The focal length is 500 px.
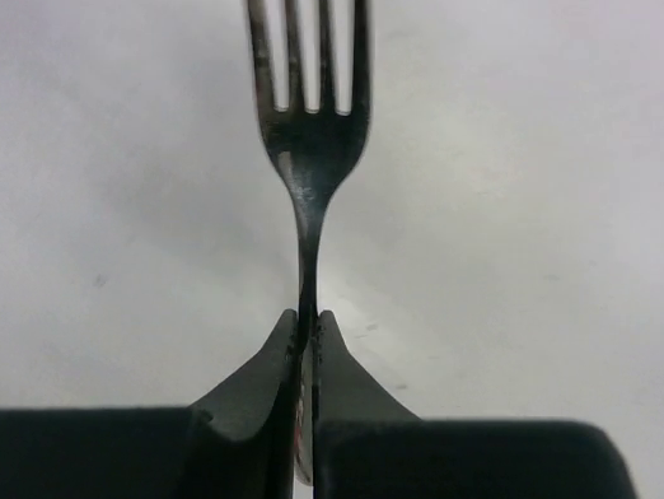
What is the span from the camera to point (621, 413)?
23.1 cm

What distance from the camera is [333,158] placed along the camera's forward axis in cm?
12.3

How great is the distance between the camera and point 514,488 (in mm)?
32

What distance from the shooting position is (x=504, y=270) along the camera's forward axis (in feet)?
0.676

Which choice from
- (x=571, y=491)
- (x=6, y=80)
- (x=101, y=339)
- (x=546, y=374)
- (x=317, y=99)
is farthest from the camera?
(x=546, y=374)

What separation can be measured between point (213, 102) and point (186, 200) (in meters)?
0.037

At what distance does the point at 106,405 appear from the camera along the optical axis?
0.210 meters

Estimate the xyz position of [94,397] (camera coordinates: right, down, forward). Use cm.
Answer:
(-10.2, 6.3, 20.9)

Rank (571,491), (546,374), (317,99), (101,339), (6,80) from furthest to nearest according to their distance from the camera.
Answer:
1. (546,374)
2. (101,339)
3. (6,80)
4. (317,99)
5. (571,491)

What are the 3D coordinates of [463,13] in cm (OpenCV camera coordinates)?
(4.7, -8.4, 17.8)

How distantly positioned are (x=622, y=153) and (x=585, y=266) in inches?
1.87

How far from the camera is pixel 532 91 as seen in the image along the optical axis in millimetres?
187

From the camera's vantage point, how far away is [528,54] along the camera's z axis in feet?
0.600

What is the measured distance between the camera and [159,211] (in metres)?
0.188

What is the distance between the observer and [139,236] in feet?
0.624

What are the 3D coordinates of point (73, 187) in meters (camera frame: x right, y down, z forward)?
(-0.096, -0.023, 0.184)

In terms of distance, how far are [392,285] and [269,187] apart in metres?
0.064

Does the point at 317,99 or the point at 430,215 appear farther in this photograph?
the point at 430,215

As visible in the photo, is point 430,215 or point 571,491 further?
point 430,215

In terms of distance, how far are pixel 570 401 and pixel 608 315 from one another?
45 mm

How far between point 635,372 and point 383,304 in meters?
0.125

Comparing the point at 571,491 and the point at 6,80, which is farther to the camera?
the point at 6,80

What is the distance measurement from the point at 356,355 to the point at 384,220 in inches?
2.36
